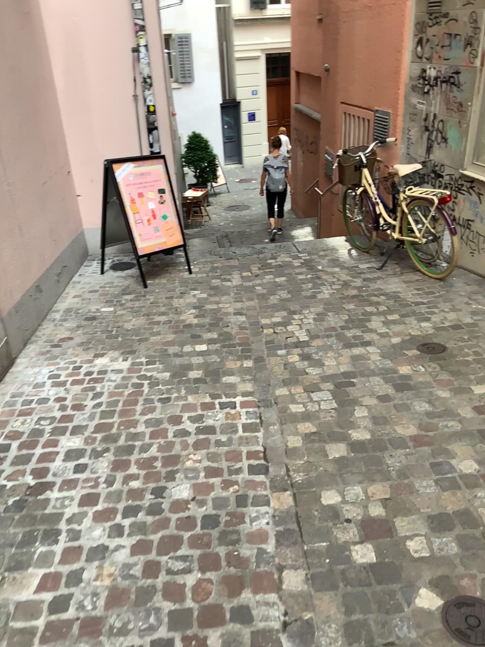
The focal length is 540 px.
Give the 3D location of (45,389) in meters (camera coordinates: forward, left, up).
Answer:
(3.18, 1.16, -0.43)

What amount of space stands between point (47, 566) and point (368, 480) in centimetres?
130

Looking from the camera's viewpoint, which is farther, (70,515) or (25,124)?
(25,124)

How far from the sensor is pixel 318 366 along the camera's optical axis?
329 centimetres

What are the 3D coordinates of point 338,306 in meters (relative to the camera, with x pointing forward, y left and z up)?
(4.22, -0.76, 0.08)

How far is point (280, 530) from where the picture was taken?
2.05 m

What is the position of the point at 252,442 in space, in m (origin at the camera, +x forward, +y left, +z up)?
(2.62, -0.05, -0.61)

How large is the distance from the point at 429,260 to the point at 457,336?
49.9 inches

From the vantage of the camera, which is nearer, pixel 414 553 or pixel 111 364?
pixel 414 553

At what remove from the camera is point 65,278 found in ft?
16.0

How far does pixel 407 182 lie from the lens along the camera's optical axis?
15.2ft

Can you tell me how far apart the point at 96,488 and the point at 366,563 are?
1.17 m

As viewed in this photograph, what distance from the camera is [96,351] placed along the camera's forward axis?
3.63m

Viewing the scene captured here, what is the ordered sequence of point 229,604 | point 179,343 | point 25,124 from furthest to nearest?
point 25,124 > point 179,343 > point 229,604

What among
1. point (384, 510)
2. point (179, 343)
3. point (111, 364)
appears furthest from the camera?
point (179, 343)

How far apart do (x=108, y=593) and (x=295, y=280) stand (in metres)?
3.45

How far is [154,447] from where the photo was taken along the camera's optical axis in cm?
261

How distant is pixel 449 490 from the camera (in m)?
2.17

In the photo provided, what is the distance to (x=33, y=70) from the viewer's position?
4590 millimetres

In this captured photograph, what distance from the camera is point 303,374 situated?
3221 millimetres

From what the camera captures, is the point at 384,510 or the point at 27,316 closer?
the point at 384,510

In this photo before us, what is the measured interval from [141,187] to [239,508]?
3460mm

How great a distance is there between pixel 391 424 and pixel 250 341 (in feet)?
4.28
